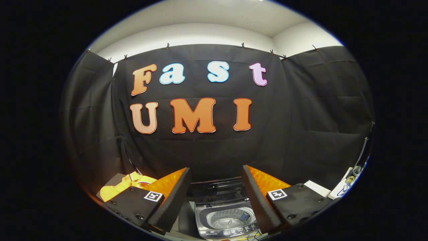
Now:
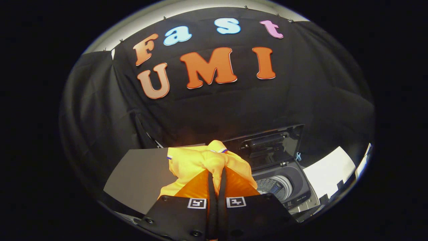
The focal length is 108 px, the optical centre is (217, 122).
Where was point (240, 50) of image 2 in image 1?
[223, 101]
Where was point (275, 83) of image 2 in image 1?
[249, 134]
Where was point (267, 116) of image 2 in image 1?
[239, 162]
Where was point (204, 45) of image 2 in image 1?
[193, 91]
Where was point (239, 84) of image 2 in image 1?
[216, 134]
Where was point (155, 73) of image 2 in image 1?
[146, 110]
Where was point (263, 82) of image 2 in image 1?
[238, 133]
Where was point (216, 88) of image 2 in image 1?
[196, 136]
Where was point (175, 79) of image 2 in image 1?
[163, 121]
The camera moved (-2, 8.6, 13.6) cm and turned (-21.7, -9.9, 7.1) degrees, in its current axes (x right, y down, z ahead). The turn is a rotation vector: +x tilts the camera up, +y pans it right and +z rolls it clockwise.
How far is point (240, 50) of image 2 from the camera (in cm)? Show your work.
In image 1: (223, 101)
Lens distortion: too large to triangulate
Estimated depth: about 60.7 cm
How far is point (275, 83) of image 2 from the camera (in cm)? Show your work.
In image 1: (249, 134)
Lens distortion: too large to triangulate
Estimated depth: about 73.2 cm
